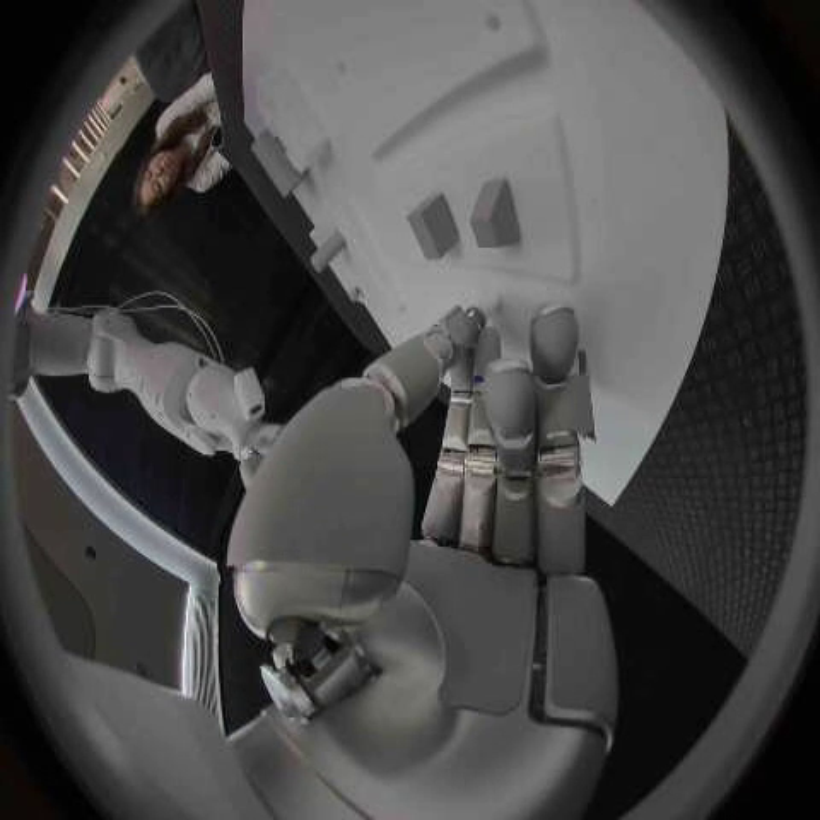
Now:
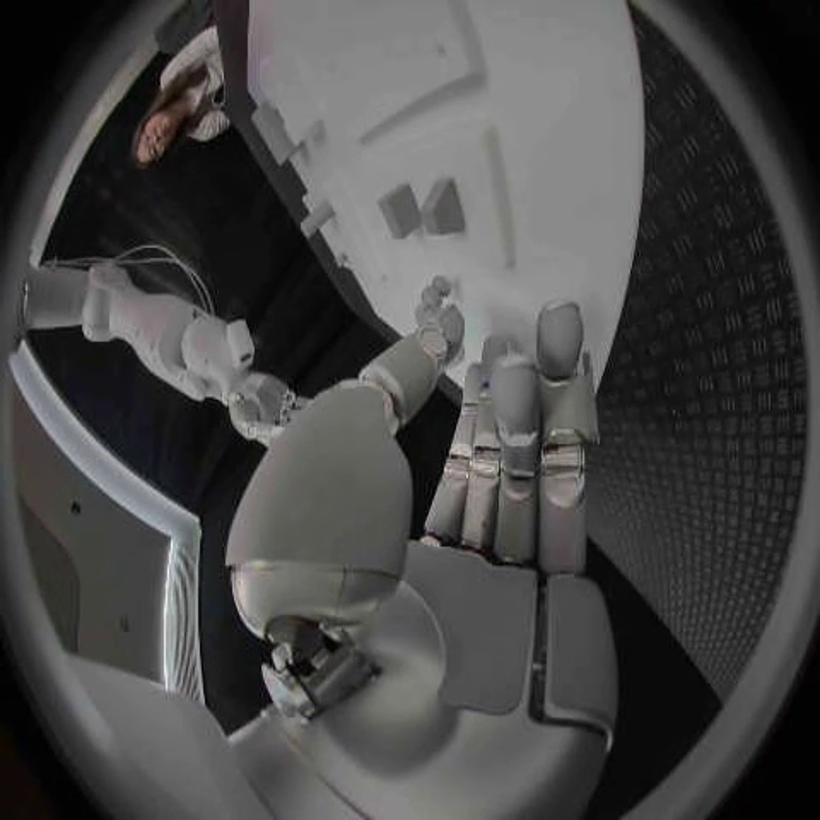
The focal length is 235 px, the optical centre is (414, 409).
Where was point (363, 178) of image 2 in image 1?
[379, 197]
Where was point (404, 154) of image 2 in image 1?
[435, 157]
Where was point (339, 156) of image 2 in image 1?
[349, 176]
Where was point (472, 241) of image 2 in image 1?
[528, 253]
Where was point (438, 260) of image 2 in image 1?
[475, 281]
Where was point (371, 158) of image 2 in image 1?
[391, 169]
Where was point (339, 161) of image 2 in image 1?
[350, 182]
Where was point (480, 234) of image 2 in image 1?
[538, 245]
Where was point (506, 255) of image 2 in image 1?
[571, 267]
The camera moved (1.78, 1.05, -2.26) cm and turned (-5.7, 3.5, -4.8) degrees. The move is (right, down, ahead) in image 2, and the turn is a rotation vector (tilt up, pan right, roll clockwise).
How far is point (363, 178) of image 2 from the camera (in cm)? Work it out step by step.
In image 1: (379, 197)
Lens distortion: too large to triangulate
Depth by eye ≈ 14.2 cm
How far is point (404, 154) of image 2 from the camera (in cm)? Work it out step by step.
In image 1: (435, 157)
Lens distortion: too large to triangulate
Depth by eye ≈ 9.4 cm
